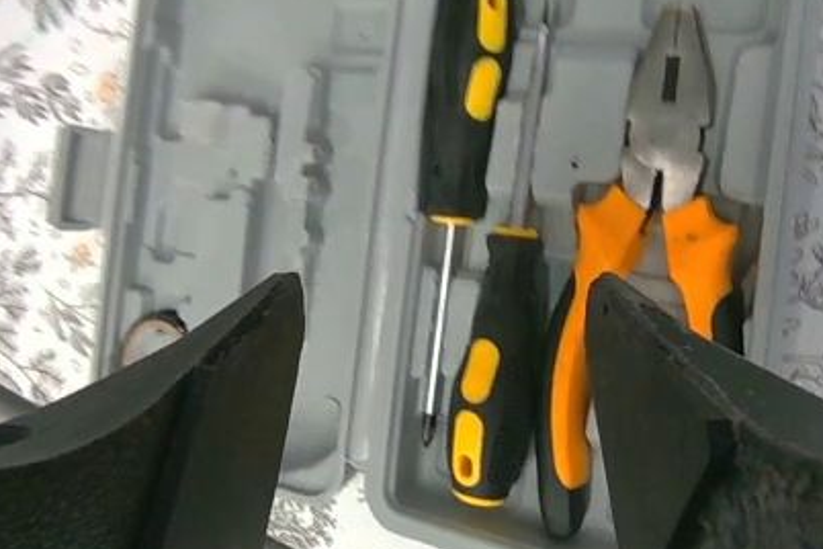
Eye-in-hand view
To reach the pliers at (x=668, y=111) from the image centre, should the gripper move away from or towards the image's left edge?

away from

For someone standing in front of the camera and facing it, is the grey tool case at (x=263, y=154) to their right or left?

right

